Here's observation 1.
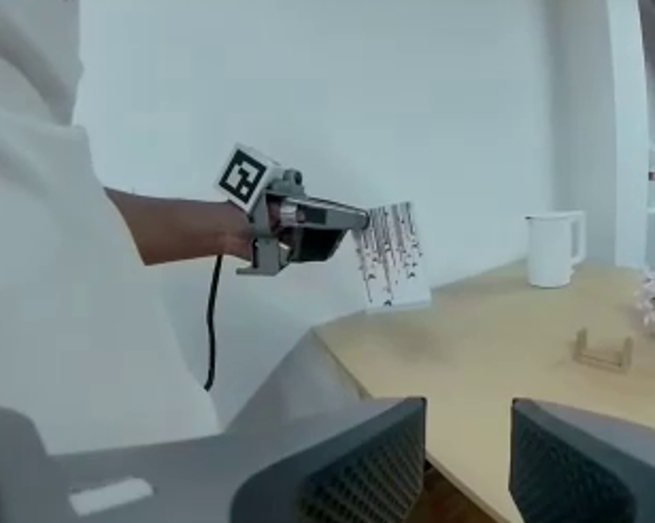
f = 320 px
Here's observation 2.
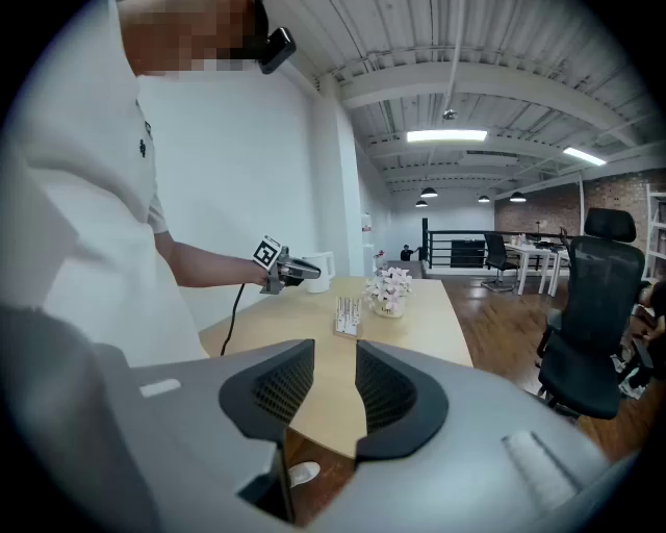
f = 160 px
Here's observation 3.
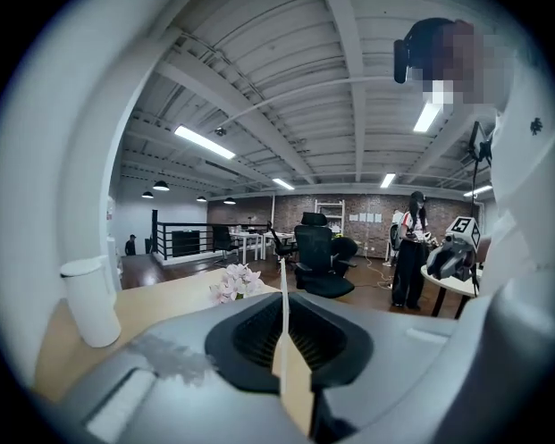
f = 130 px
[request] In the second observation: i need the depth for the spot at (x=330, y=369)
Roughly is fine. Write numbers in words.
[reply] Thirty-nine centimetres
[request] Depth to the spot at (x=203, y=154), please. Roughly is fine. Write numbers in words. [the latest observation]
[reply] Two hundred eighty-eight centimetres
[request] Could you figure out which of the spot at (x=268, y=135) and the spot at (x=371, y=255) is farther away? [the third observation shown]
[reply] The spot at (x=371, y=255)
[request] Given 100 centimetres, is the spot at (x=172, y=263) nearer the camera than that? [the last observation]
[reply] Nope
